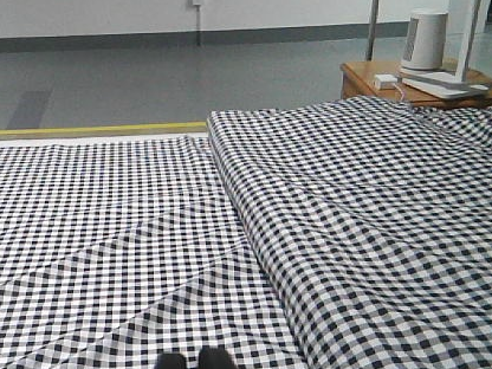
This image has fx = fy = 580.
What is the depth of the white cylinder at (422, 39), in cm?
185.3
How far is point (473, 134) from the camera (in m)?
1.340
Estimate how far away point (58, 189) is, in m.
1.248
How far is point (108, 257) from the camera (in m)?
1.003
